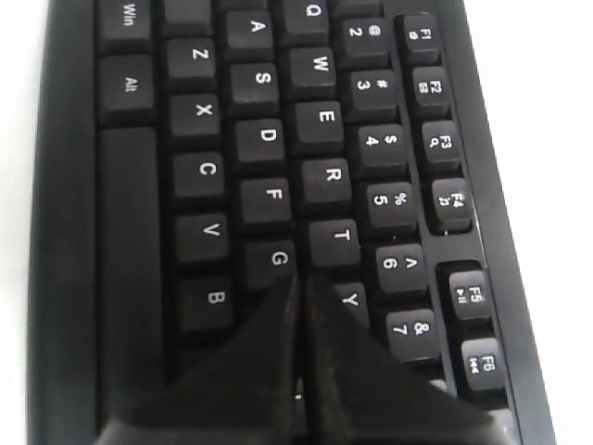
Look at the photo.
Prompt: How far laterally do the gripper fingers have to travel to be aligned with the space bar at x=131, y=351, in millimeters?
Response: Left 46 millimeters

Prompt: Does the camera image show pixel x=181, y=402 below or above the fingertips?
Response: Below

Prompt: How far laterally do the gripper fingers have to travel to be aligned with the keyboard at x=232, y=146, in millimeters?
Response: Left 21 millimeters

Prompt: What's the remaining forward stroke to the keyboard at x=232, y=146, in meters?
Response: Approximately 0.035 meters

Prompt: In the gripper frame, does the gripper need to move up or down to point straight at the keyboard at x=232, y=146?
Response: Up

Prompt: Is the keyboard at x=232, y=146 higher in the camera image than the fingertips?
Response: Yes

